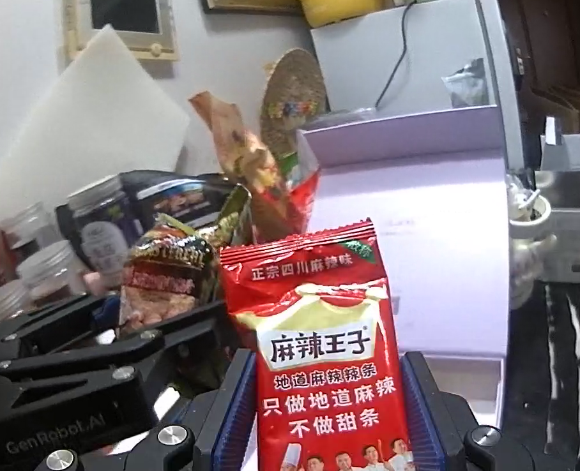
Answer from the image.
Of the red snack packet seen at (331, 394) and the point at (135, 309), the one in front from the camera's view is the red snack packet seen at (331, 394).
The distance between the camera and the point at (57, 258) comes out to 30.3 cm.
As far as I can tell, the point at (52, 387) is 9.7 cm from the camera.
The camera is separated from the point at (542, 423) by 26.0 cm.
